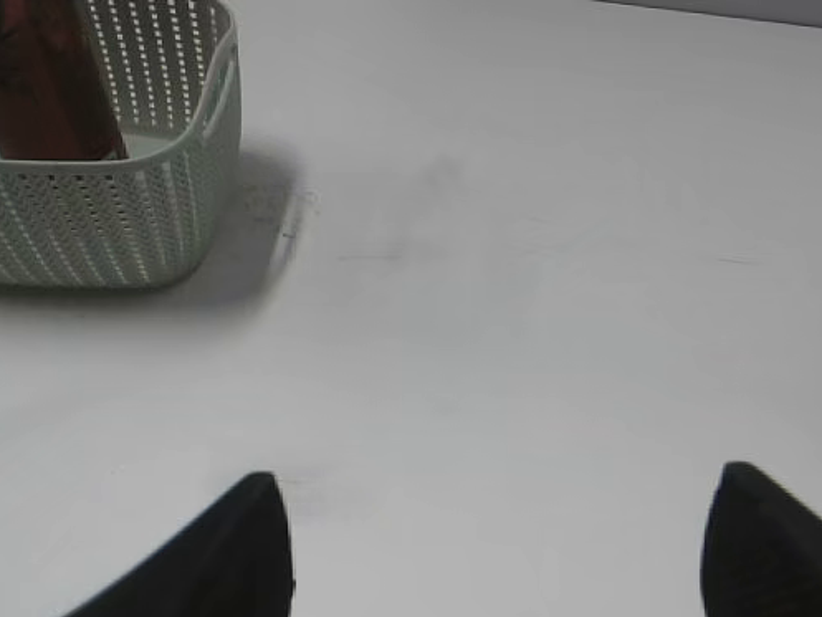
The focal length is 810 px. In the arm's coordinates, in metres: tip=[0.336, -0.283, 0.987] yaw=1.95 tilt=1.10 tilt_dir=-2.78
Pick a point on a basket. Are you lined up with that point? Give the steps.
Basket: pixel (128, 224)
Spot straight below the gripper: below the image
Gap right in the image ≈ -0.152 m
Gap up in the image ≈ 0.215 m
Image right, in the arm's axes = (cos(yaw), sin(yaw)) = (cos(1.95), sin(1.95)) = (-0.370, 0.929)
Image up, in the arm's axes = (-sin(yaw), cos(yaw)) = (-0.929, -0.370)
Move = gap right * image right + gap up * image up = -0.152 * (-0.370, 0.929) + 0.215 * (-0.929, -0.370) = (-0.143, -0.221) m
New position = tip + move = (0.336, -0.283) + (-0.143, -0.221) = (0.193, -0.504) m
Distance to move = sqrt((-0.143)^2 + (-0.221)^2) = 0.263 m
Lined up (within 0.02 m)? 0.263 >= 0.02, so no
